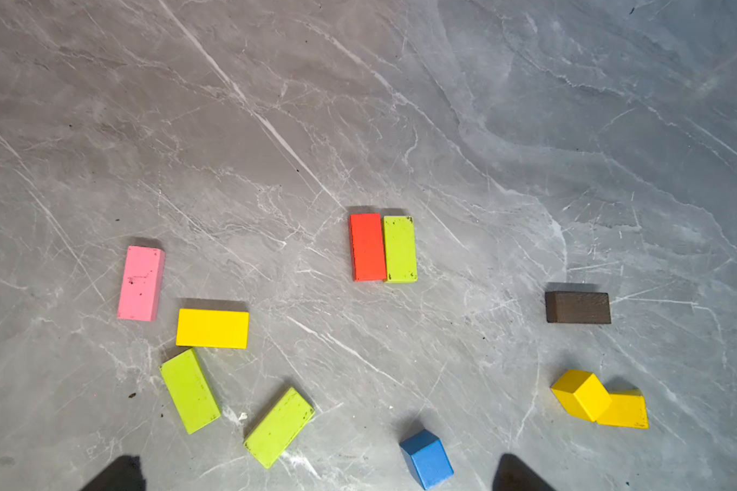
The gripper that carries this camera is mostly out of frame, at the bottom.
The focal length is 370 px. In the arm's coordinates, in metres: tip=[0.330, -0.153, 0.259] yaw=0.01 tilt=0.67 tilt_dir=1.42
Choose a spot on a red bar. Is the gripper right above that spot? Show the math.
Red bar: at (365, 223)
Where the gripper would land: (280, 384)
Error right in the picture ≈ 0.080 m
Error up in the picture ≈ 0.139 m
Picture right, in the arm's axes = (cos(yaw), sin(yaw)) = (cos(0.01), sin(0.01)) = (1.000, 0.010)
Picture up, in the arm's axes = (-sin(yaw), cos(yaw)) = (-0.010, 1.000)
Move = error right * picture right + error up * picture up = 0.080 * (1.000, 0.010) + 0.139 * (-0.010, 1.000) = (0.079, 0.140) m
New position = tip + move = (0.330, -0.153) + (0.079, 0.140) = (0.409, -0.013) m
Length of the move = sqrt(0.079^2 + 0.140^2) = 0.161 m
Lined up (within 0.02 m)? 0.161 >= 0.02, so no
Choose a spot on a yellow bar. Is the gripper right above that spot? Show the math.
Yellow bar: at (217, 329)
Where the gripper would land: (280, 384)
Error right in the picture ≈ -0.056 m
Error up in the picture ≈ 0.046 m
Picture right, in the arm's axes = (cos(yaw), sin(yaw)) = (cos(0.01), sin(0.01)) = (1.000, 0.010)
Picture up, in the arm's axes = (-sin(yaw), cos(yaw)) = (-0.010, 1.000)
Move = error right * picture right + error up * picture up = -0.056 * (1.000, 0.010) + 0.046 * (-0.010, 1.000) = (-0.056, 0.045) m
New position = tip + move = (0.330, -0.153) + (-0.056, 0.045) = (0.274, -0.108) m
Length of the move = sqrt((-0.056)^2 + 0.045^2) = 0.072 m
Lined up (within 0.02 m)? 0.072 >= 0.02, so no
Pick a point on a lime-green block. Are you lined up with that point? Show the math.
Lime-green block: at (181, 370)
Where the gripper would land: (280, 384)
Error right in the picture ≈ -0.084 m
Error up in the picture ≈ 0.014 m
Picture right, in the arm's axes = (cos(yaw), sin(yaw)) = (cos(0.01), sin(0.01)) = (1.000, 0.010)
Picture up, in the arm's axes = (-sin(yaw), cos(yaw)) = (-0.010, 1.000)
Move = error right * picture right + error up * picture up = -0.084 * (1.000, 0.010) + 0.014 * (-0.010, 1.000) = (-0.084, 0.013) m
New position = tip + move = (0.330, -0.153) + (-0.084, 0.013) = (0.246, -0.140) m
Length of the move = sqrt((-0.084)^2 + 0.013^2) = 0.085 m
Lined up (within 0.02 m)? 0.085 >= 0.02, so no
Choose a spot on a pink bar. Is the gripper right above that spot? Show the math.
Pink bar: at (145, 259)
Where the gripper would land: (280, 384)
Error right in the picture ≈ -0.120 m
Error up in the picture ≈ 0.103 m
Picture right, in the arm's axes = (cos(yaw), sin(yaw)) = (cos(0.01), sin(0.01)) = (1.000, 0.010)
Picture up, in the arm's axes = (-sin(yaw), cos(yaw)) = (-0.010, 1.000)
Move = error right * picture right + error up * picture up = -0.120 * (1.000, 0.010) + 0.103 * (-0.010, 1.000) = (-0.121, 0.102) m
New position = tip + move = (0.330, -0.153) + (-0.121, 0.102) = (0.209, -0.051) m
Length of the move = sqrt((-0.121)^2 + 0.102^2) = 0.158 m
Lined up (within 0.02 m)? 0.158 >= 0.02, so no
